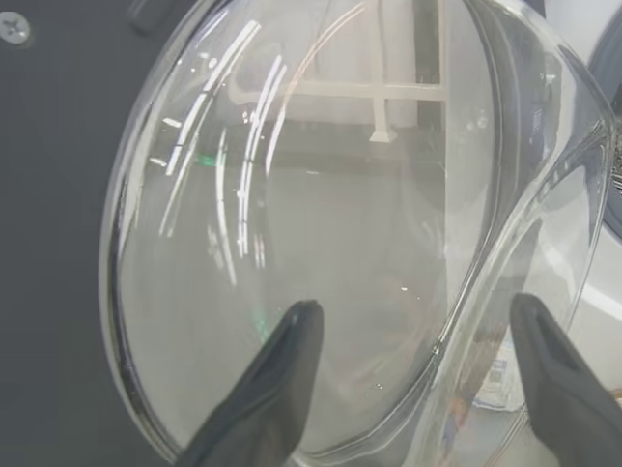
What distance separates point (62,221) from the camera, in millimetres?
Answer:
Point (62,221) sits 149 millimetres from the camera.
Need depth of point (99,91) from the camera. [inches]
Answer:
In this image, the depth of point (99,91) is roughly 5.6 inches.
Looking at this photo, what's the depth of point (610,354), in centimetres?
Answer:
Along the camera's viewing axis, point (610,354) is 51.2 centimetres out.
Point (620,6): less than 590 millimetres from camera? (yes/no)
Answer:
Yes
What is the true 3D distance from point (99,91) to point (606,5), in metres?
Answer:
In the real scene, point (99,91) and point (606,5) are separated by 0.390 metres, point to point.
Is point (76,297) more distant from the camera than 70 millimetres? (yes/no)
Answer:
Yes
